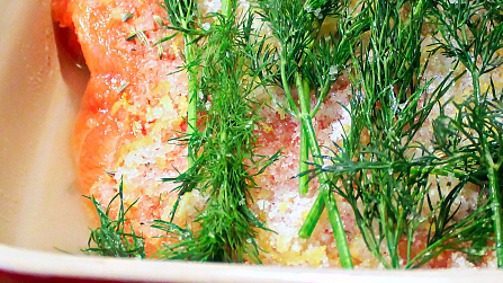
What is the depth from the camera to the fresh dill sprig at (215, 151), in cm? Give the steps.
Edges: (216, 14), (215, 261)
Real span across the line of sight ~ 6.0 cm
Span in pixels = sqrt((216 - 215)**2 + (261 - 14)**2) = 247 px
Focal length ~ 1540 px
Distance = focal length * real span / span in pixels = 1540 * 6.0 / 247 = 37.4 cm
